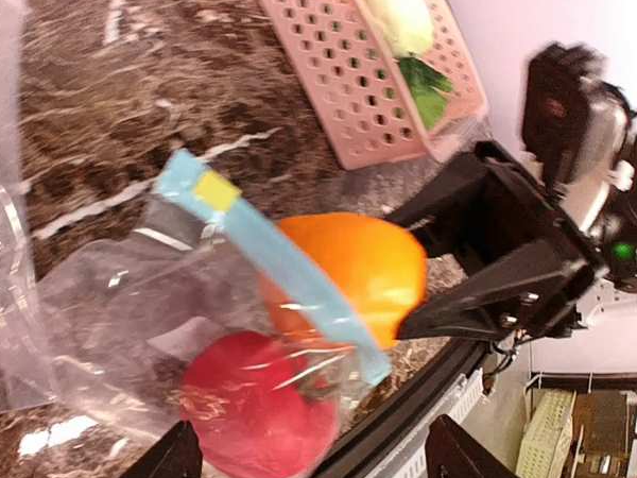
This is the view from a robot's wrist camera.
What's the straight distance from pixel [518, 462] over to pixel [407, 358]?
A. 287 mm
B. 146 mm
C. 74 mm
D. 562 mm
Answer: D. 562 mm
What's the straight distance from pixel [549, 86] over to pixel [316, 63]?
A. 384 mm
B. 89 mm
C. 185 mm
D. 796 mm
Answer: C. 185 mm
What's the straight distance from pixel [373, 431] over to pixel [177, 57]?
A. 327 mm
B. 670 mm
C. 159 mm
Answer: A. 327 mm
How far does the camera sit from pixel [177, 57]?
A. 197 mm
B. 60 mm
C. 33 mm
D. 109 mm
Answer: A. 197 mm
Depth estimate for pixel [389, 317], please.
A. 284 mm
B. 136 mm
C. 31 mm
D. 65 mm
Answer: B. 136 mm
